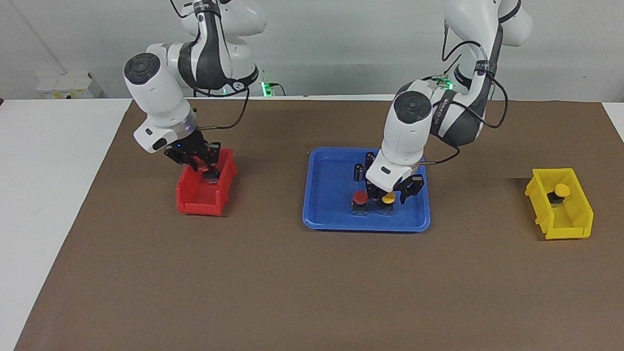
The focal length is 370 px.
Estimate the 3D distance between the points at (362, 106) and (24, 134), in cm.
103.9
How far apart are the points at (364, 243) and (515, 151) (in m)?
0.559
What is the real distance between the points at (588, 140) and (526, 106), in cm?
21.5
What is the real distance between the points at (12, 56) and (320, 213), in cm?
185.1
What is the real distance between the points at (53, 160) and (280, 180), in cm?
66.7
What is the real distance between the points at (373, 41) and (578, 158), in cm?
107.8
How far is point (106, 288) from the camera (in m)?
0.866
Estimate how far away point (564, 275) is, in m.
0.902
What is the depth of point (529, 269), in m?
0.906
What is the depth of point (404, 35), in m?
1.774
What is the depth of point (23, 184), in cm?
102.0
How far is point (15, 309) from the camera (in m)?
0.835
